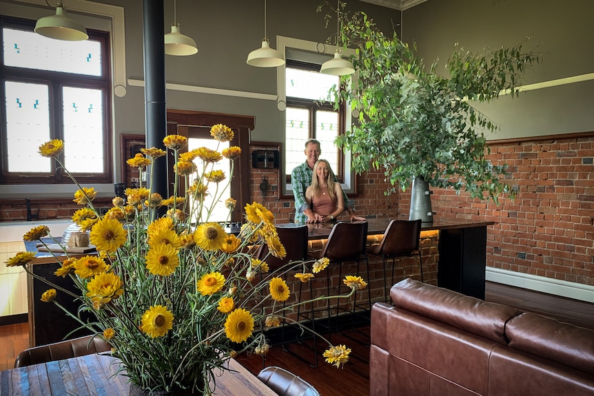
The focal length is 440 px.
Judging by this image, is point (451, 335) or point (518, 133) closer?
point (451, 335)

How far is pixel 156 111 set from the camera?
177 centimetres

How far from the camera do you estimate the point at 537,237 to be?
547 centimetres

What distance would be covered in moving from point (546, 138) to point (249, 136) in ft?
12.1

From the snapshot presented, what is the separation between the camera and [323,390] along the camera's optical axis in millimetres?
2869

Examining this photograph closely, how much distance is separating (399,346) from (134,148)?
4093mm

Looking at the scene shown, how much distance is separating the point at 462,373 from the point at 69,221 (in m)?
4.26

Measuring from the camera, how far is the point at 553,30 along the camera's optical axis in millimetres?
5215

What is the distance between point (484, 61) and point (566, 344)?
370 centimetres

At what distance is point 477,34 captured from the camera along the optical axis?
6.10 meters

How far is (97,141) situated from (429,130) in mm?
3653

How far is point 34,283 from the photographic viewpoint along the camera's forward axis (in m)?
2.49

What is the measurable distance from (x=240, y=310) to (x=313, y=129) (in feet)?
20.0

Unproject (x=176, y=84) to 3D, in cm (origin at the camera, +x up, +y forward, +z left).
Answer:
(139, 544, 148)

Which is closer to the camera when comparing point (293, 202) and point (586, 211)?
point (586, 211)

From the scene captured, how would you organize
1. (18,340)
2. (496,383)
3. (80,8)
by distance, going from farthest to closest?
(80,8) → (18,340) → (496,383)

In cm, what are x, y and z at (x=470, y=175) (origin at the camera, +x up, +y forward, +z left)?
(22, 447, -175)

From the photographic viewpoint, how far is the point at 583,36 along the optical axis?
496 cm

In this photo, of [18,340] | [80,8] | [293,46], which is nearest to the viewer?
[18,340]

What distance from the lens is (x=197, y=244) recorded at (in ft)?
2.58

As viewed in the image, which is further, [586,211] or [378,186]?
[378,186]

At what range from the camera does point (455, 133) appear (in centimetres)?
441

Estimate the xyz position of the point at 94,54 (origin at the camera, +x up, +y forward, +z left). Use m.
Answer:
(1.64, 5.04, 2.31)
